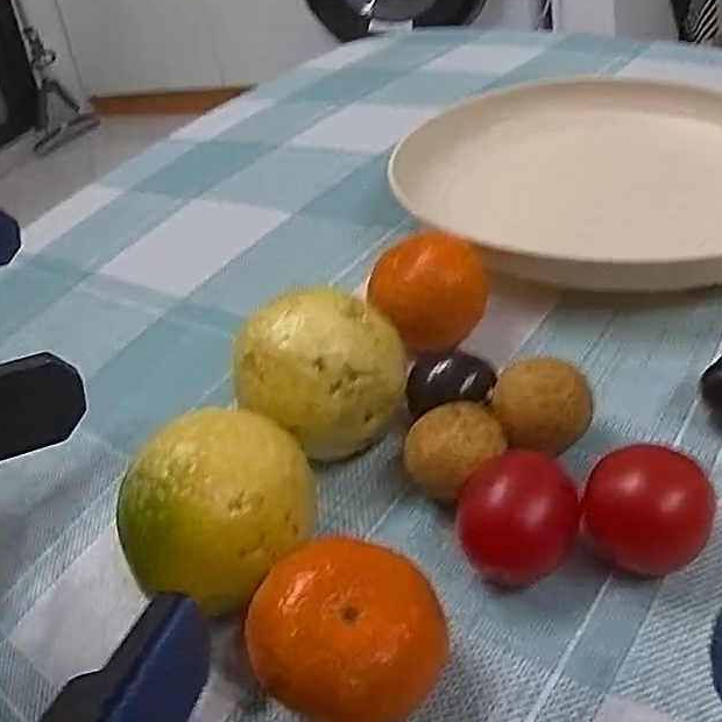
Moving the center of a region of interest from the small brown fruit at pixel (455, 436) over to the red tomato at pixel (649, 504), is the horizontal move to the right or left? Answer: right
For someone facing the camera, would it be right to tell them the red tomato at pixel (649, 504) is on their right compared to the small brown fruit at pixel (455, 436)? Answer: no
